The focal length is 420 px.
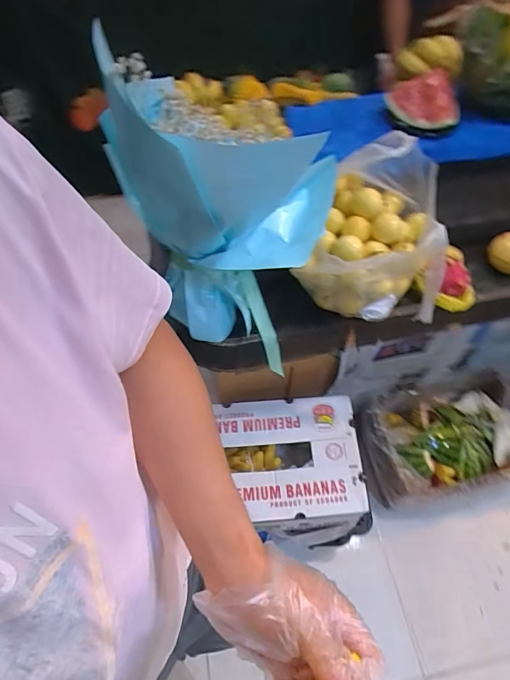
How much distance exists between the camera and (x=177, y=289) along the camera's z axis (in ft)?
2.456

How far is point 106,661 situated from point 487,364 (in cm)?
139.3

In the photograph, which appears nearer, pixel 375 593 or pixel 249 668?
pixel 249 668

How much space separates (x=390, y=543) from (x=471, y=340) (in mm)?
714

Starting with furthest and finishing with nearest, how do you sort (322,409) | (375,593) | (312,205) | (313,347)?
1. (375,593)
2. (322,409)
3. (313,347)
4. (312,205)

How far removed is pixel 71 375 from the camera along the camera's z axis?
0.797 feet

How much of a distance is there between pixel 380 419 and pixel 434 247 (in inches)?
32.88

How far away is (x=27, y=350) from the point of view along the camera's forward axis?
0.217 m

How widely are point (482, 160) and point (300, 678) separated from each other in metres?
0.915

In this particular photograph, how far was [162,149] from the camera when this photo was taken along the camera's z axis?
42.2 centimetres

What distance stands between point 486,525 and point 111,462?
1.497 m

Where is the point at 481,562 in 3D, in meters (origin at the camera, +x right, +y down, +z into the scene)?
(0.721, 0.707, 1.338)

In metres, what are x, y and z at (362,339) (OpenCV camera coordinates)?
(0.220, -0.002, 0.866)

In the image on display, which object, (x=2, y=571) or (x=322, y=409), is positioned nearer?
(x=2, y=571)

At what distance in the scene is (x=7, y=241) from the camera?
20.1 cm

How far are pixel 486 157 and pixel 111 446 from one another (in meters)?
0.915

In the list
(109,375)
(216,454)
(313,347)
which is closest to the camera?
(109,375)

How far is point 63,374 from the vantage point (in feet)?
0.781

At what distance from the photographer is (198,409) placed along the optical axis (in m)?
0.367

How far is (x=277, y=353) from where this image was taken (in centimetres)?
80.2

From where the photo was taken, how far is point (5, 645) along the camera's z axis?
25.2 cm

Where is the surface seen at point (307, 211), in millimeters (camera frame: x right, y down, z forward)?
(72, -177, 579)

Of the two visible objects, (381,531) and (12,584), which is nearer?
(12,584)
